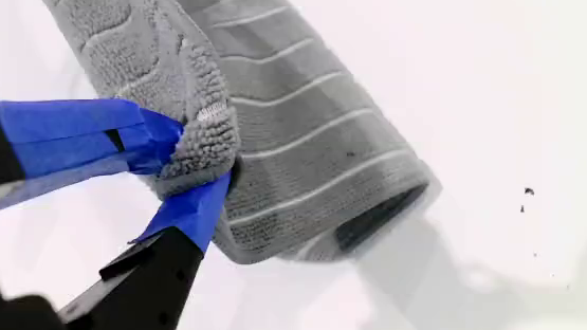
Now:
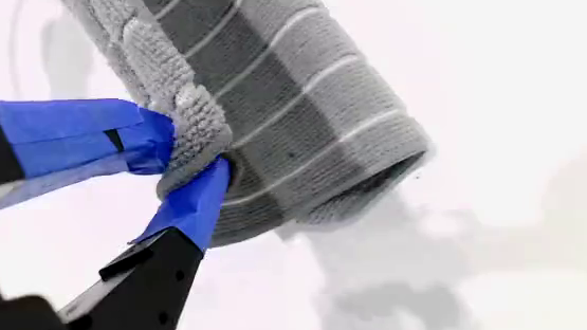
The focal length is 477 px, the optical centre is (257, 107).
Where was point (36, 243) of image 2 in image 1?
[86, 282]
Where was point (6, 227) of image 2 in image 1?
[63, 264]
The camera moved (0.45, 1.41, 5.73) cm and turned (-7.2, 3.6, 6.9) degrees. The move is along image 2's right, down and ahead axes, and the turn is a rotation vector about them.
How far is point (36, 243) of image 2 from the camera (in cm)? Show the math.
In image 1: (86, 282)
Lens distortion: small
With the camera's turn undone = (86, 282) rotated by (7.2, -3.6, -6.9) degrees = (78, 240)
Parallax in x = 78 - 36 = 42 px
Pixels from centre = 78 - 257 = -179 px
Depth = (focal length × move right - pixels from centre × move ahead) / parallax = (477 × 0.45 - (-179) × 5.73) / 42 = (214.65 - (-1025.67)) / 42 = 1240.32 / 42 = 29.5 cm
